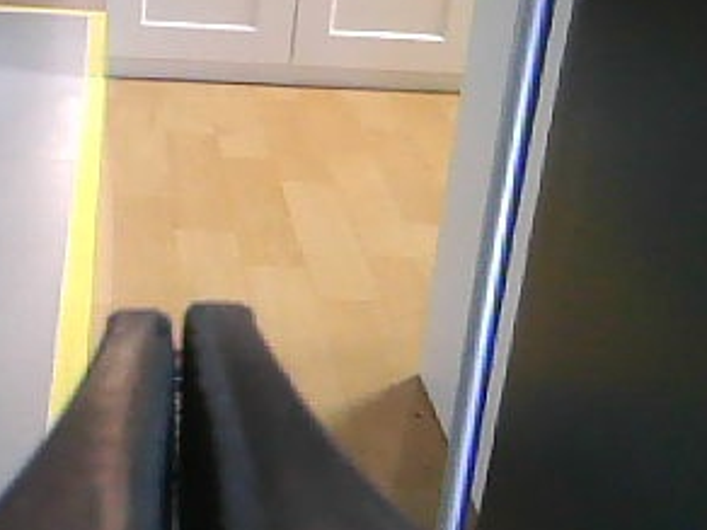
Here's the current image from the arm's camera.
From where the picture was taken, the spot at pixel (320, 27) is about 3.13 m away.
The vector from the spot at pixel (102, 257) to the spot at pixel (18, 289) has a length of 0.19 m.
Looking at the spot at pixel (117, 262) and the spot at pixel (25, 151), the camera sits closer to the spot at pixel (117, 262).
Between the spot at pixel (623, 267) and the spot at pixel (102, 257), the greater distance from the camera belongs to the spot at pixel (102, 257).
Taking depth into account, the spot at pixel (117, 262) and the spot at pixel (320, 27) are 1.20 m apart.
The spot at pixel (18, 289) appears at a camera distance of 2.01 m.
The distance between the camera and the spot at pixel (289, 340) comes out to 2.00 m.
